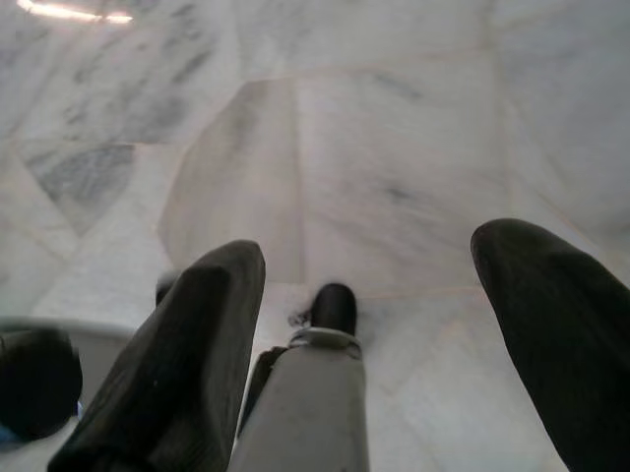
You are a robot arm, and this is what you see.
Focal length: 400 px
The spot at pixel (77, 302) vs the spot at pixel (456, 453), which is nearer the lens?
spot at pixel (456, 453)

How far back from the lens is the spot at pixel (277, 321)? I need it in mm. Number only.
654

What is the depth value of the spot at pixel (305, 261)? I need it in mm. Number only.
648

